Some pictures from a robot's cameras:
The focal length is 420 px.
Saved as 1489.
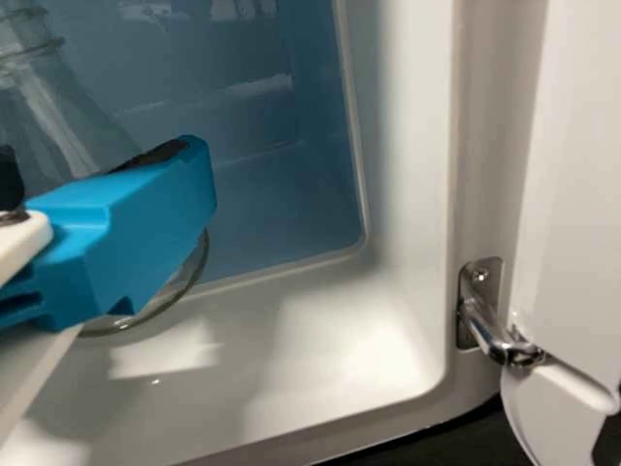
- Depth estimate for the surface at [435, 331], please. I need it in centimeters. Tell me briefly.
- 13.1 centimetres or so.
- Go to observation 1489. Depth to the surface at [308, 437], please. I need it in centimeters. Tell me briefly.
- Roughly 14.1 centimetres from the viewpoint.
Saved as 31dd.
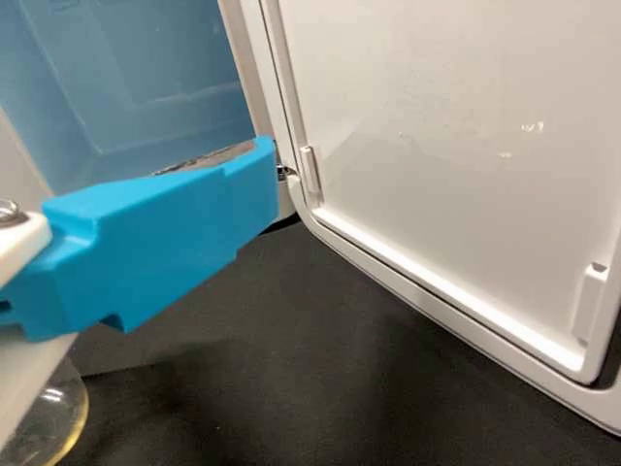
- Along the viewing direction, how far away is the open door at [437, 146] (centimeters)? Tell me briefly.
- About 18.8 centimetres from the camera.
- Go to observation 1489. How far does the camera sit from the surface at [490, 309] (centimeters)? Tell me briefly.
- The surface at [490, 309] sits about 11.6 centimetres away.
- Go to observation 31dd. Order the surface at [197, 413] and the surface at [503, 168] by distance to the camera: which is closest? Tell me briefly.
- The surface at [503, 168] is in front.
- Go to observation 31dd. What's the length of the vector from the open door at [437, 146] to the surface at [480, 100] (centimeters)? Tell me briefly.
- Straight line: 3.1 centimetres.
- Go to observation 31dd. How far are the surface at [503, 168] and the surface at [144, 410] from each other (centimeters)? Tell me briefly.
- Straight line: 22.8 centimetres.
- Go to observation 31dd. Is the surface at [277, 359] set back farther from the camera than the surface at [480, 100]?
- yes
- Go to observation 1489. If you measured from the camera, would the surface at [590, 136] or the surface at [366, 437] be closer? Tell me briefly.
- The closer one is the surface at [590, 136].
